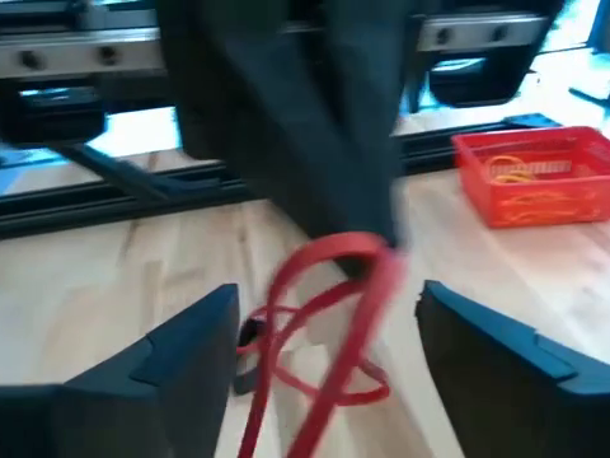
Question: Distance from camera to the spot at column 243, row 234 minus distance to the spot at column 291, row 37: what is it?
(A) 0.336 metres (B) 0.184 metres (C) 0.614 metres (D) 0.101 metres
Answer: A

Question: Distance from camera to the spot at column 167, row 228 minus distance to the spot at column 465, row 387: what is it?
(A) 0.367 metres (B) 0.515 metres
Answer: A

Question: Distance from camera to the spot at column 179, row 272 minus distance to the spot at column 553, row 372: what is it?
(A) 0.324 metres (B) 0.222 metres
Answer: A

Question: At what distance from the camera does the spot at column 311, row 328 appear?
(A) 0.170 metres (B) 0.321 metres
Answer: B

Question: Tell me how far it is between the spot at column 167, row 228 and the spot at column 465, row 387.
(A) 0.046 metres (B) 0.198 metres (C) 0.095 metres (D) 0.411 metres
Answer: D

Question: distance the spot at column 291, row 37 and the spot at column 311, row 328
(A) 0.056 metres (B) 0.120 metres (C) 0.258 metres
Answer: C

